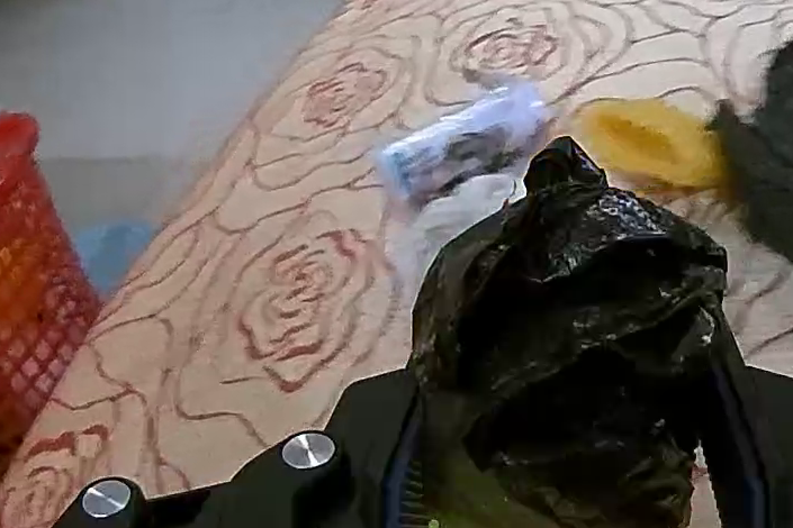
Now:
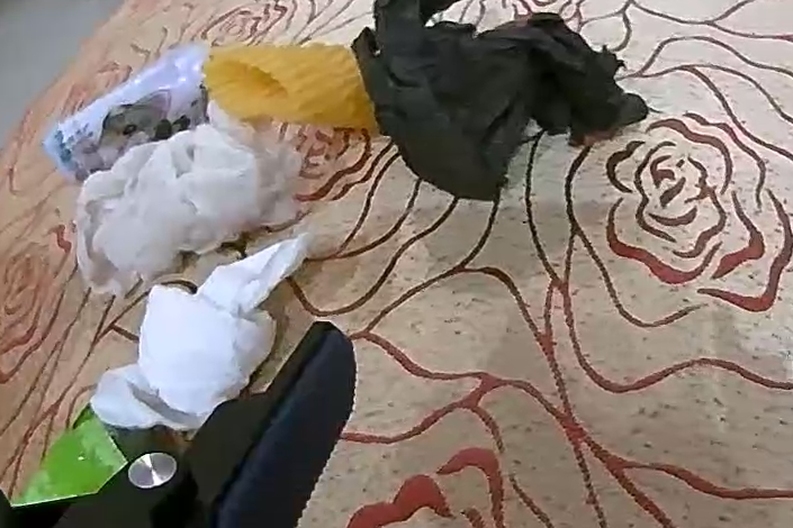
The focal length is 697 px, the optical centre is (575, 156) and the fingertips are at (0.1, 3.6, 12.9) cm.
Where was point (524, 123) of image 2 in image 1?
out of view
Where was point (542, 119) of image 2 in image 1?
out of view
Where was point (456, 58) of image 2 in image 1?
out of view
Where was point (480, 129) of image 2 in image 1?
out of view
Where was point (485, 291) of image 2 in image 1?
out of view
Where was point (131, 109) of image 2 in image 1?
[472, 138]
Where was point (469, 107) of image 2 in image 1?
out of view
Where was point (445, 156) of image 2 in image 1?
out of view
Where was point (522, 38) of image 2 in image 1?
out of view
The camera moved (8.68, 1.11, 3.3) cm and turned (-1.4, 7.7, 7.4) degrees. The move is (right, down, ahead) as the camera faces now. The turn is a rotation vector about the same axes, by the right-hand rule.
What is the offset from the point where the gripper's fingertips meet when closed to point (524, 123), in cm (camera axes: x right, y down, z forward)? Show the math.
Match in image 1: out of view, so can't triangulate
Depth ≈ 21.4 cm
Right of the camera = (x - centre x) * depth / focal length = (524 - 575) * 21.4 / 697 = -1.6 cm
Down from the camera = (y - centre y) * depth / focal length = (123 - 156) * 21.4 / 697 = -1.0 cm
Offset = (right, down, depth) - fingertips = (-1.6, -1.0, 21.4) - (0.1, 3.6, 12.9) = (-1.7, -4.6, 8.5) cm
If I closed now, would that point be between the fingertips? no
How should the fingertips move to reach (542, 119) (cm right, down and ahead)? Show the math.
Match in image 1: out of view, so can't triangulate
Depth ≈ 23.0 cm
Right of the camera = (x - centre x) * depth / focal length = (542 - 575) * 23.0 / 697 = -1.1 cm
Down from the camera = (y - centre y) * depth / focal length = (119 - 156) * 23.0 / 697 = -1.2 cm
Offset = (right, down, depth) - fingertips = (-1.1, -1.2, 23.0) - (0.1, 3.6, 12.9) = (-1.2, -4.8, 10.1) cm
If I closed now, would that point be between the fingertips? no
